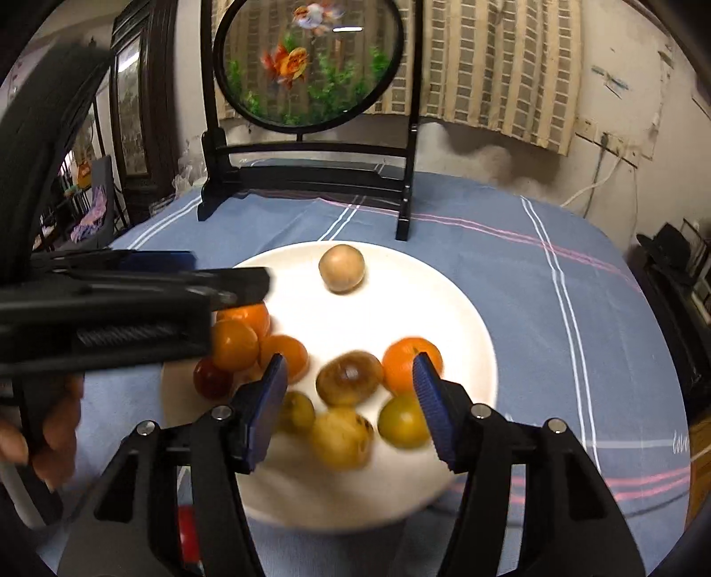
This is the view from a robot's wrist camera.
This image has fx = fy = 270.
The physical width of the tan round fruit at [341, 269] comes out to 4 centimetres.
In the real scene, the round goldfish panel at [309, 65] and the white plate at [427, 302] are separated by 36 centimetres, point to point.
